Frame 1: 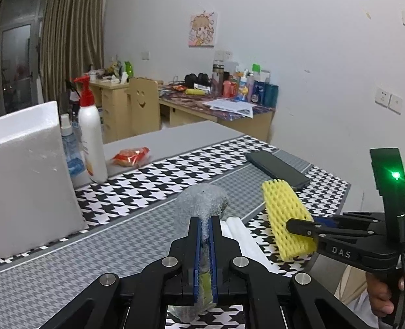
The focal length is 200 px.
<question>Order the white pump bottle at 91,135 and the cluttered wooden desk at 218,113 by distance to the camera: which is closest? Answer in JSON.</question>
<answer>{"answer": "white pump bottle"}</answer>
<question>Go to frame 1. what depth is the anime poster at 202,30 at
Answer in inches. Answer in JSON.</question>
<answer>{"answer_in": 54.5}</answer>
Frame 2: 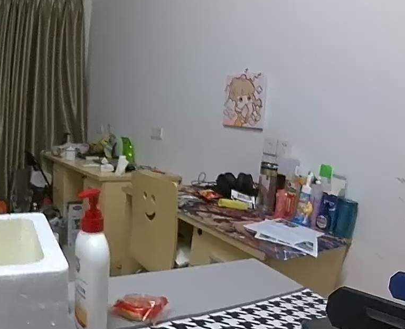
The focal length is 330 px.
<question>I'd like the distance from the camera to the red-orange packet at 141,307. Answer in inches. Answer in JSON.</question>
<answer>{"answer_in": 17.2}</answer>
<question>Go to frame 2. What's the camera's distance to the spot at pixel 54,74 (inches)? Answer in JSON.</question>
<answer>{"answer_in": 137.8}</answer>
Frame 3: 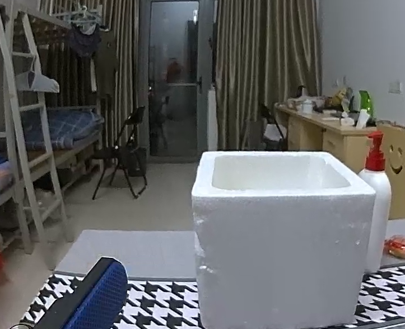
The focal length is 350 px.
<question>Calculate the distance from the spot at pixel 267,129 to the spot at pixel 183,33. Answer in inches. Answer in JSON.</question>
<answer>{"answer_in": 62.1}</answer>
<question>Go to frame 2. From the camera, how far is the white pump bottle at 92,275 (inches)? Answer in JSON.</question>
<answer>{"answer_in": 14.1}</answer>
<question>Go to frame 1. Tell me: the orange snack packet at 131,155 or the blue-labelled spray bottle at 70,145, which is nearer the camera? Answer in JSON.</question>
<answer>{"answer": "blue-labelled spray bottle"}</answer>
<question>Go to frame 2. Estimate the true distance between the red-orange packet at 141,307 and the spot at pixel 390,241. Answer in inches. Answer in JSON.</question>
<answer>{"answer_in": 41.8}</answer>
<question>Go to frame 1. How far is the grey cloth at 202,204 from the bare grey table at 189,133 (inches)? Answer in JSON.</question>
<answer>{"answer_in": 20.0}</answer>
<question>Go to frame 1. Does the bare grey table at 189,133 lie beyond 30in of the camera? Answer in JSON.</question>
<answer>{"answer": false}</answer>
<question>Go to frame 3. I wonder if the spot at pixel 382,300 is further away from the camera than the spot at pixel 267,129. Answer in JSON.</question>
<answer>{"answer": false}</answer>
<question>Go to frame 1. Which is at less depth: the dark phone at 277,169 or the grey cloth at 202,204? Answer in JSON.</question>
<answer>{"answer": "grey cloth"}</answer>
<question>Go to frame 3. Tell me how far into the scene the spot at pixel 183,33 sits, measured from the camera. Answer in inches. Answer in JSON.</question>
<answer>{"answer_in": 152.3}</answer>
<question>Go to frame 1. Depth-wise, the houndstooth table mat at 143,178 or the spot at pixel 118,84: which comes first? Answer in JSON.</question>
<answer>{"answer": "houndstooth table mat at 143,178"}</answer>
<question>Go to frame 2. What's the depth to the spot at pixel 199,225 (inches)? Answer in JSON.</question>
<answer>{"answer_in": 43.2}</answer>
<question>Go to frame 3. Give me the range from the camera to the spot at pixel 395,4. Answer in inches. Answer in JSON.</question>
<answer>{"answer_in": 79.8}</answer>
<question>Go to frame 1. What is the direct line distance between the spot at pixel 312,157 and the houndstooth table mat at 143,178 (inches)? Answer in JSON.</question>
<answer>{"answer_in": 42.8}</answer>
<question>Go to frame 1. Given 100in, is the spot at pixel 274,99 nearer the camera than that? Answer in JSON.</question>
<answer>{"answer": true}</answer>
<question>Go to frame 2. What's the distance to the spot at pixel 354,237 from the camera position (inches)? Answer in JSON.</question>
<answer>{"answer_in": 48.1}</answer>
